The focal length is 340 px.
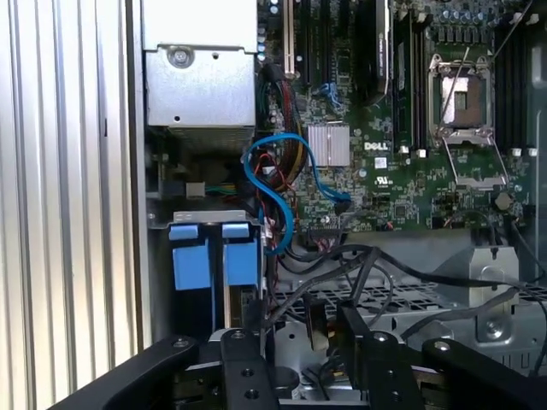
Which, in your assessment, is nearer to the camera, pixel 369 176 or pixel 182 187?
pixel 182 187

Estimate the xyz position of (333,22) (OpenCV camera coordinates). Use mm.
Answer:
(63, -195, 350)

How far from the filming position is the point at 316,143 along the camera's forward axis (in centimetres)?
34.6

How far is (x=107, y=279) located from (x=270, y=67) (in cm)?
26.6

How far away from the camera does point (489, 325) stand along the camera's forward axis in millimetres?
300

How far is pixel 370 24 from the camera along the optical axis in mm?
303

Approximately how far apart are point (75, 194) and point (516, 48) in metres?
0.506

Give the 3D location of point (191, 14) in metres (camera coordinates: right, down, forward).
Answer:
(-0.047, -0.113, 0.194)

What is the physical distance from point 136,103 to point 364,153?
9.66 inches

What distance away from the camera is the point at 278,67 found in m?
0.285

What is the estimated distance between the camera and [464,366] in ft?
0.318

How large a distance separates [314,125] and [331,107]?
2.7 cm

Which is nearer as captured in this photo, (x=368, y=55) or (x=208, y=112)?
(x=208, y=112)

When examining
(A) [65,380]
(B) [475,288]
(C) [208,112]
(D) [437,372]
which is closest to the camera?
(D) [437,372]

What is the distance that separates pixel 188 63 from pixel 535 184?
41.1 centimetres

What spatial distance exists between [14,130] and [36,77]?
0.186ft

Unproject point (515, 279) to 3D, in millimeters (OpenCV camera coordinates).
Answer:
(216, 62, 297)

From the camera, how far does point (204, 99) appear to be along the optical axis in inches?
7.77

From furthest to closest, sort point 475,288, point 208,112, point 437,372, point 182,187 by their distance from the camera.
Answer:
point 475,288 → point 182,187 → point 208,112 → point 437,372

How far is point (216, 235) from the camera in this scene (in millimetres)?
218

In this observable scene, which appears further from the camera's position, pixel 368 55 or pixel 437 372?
pixel 368 55

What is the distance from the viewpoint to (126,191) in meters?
0.353

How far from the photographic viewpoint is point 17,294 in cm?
33.5
